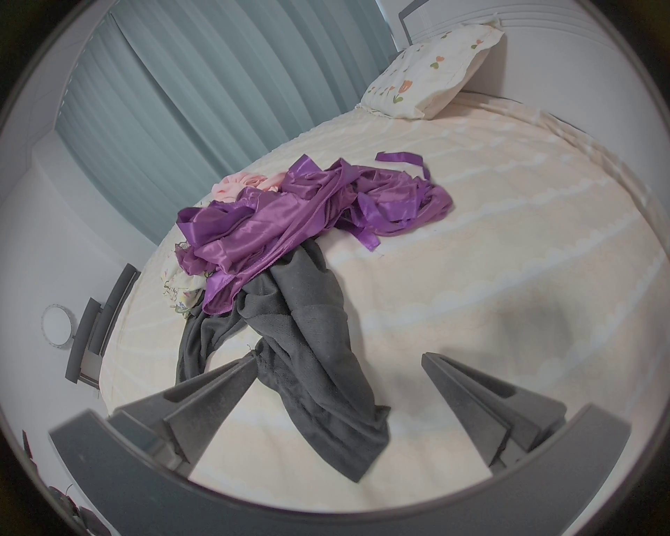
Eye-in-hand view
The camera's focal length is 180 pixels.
Prompt: Could you estimate how far point (262, 357) is from the camera (cm)? Answer in JSON.
Response: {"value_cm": 15.0}

Prompt: Could you estimate how far point (389, 332) is from the camera (cm)? Answer in JSON.
Response: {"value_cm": 13.3}

Prompt: Could you estimate how far point (409, 268) is from the camera (cm)? Answer in JSON.
Response: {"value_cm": 15.8}

Prompt: Could you estimate how far point (201, 179) is from the camera (cm)? Answer in JSON.
Response: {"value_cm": 133.9}

Prompt: Could you estimate how far point (240, 156) is from the camera (cm)? Answer in JSON.
Response: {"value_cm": 123.0}

Prompt: Could you estimate how far point (456, 307) is from the camera (cm)? Answer in JSON.
Response: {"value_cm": 12.1}

Prompt: the depth at point (227, 235) (cm)? Answer in JSON.
Response: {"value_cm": 21.1}

Prompt: how far point (409, 268) from point (456, 307)
Measure in cm. Answer in JSON.
Response: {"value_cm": 5.4}

